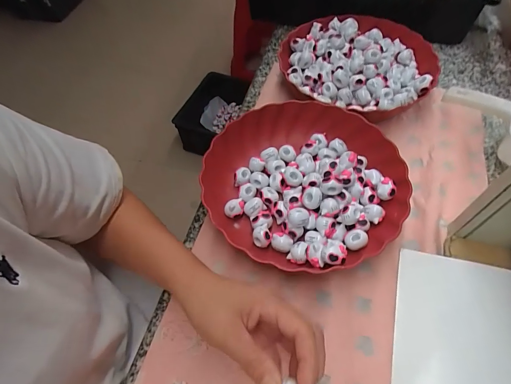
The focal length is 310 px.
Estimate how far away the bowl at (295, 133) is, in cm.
39.8
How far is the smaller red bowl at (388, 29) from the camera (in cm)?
50.9
